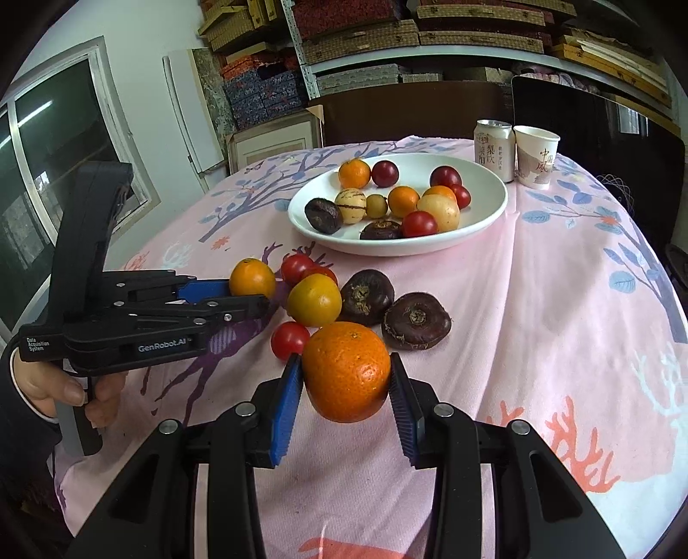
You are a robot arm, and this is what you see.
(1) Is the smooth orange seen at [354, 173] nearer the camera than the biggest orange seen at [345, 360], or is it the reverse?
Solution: the biggest orange
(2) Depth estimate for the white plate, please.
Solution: 26.9 cm
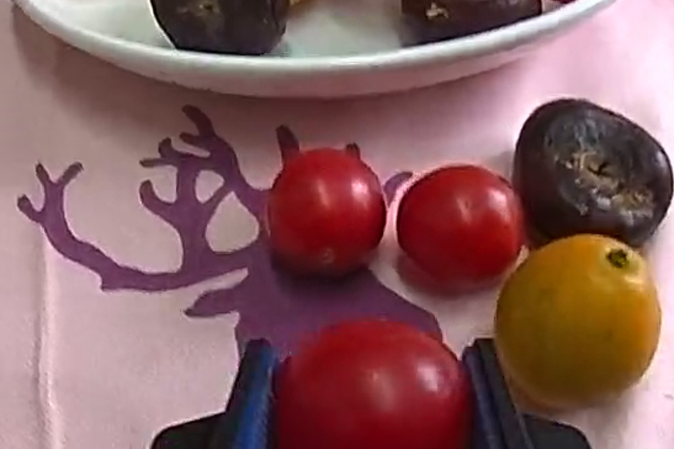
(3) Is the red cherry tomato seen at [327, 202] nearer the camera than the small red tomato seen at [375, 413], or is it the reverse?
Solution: the small red tomato
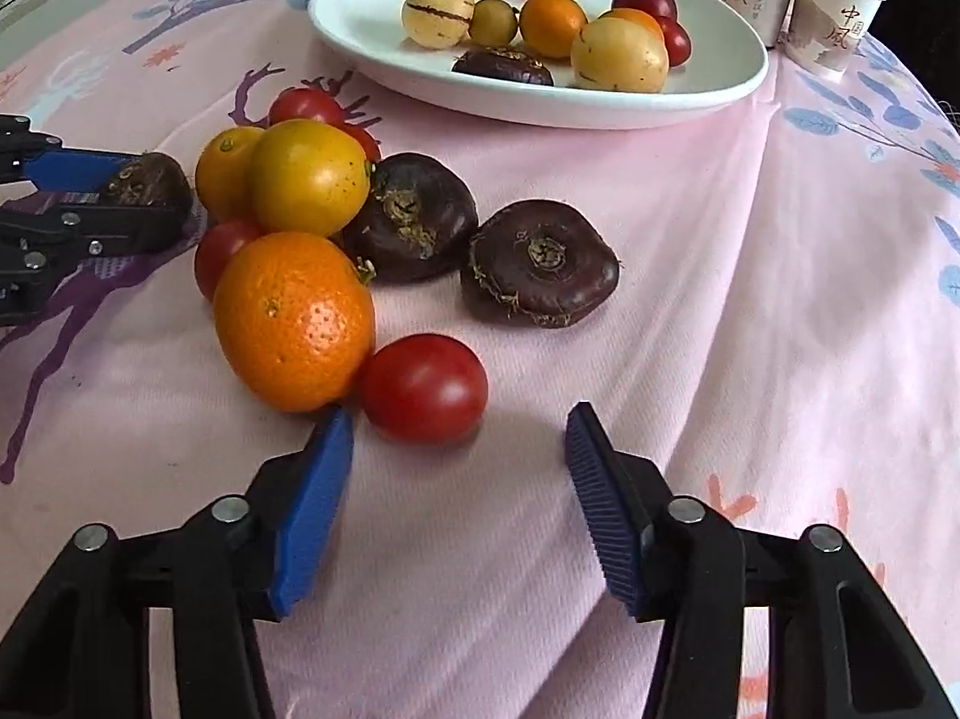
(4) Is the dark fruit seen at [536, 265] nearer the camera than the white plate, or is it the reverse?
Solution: the dark fruit
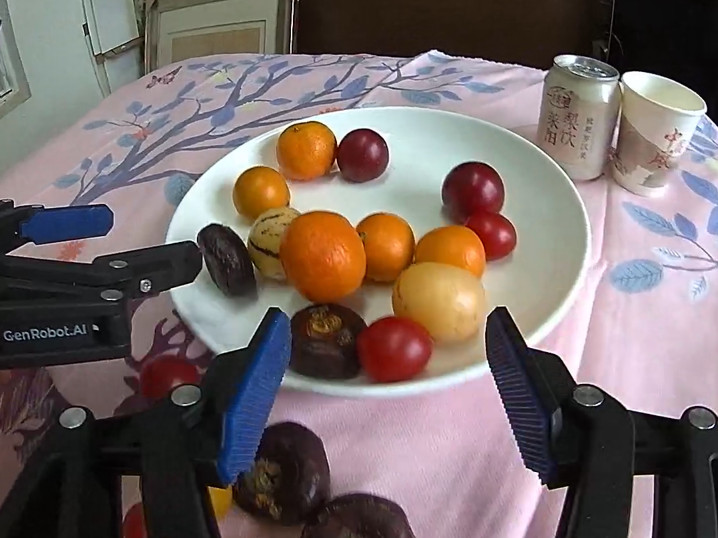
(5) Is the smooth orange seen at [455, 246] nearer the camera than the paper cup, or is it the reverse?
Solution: the smooth orange
